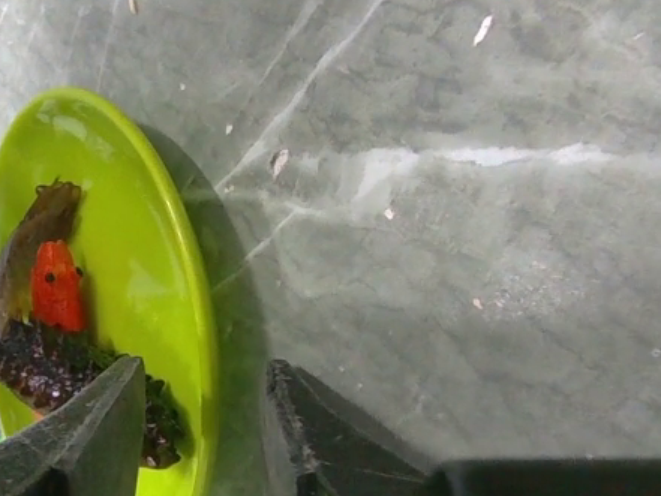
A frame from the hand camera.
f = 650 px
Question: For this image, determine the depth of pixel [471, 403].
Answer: 11.9 cm

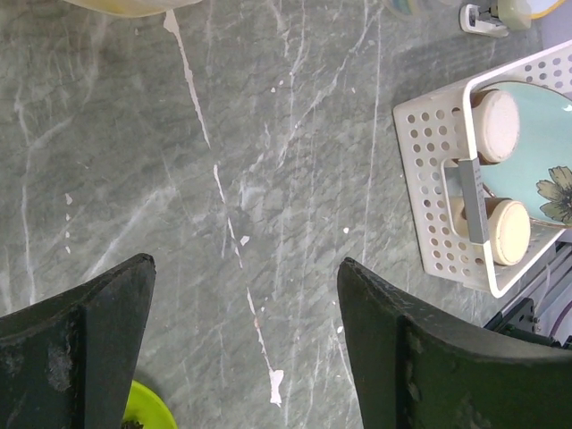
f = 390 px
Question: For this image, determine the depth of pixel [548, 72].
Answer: 52.1 cm

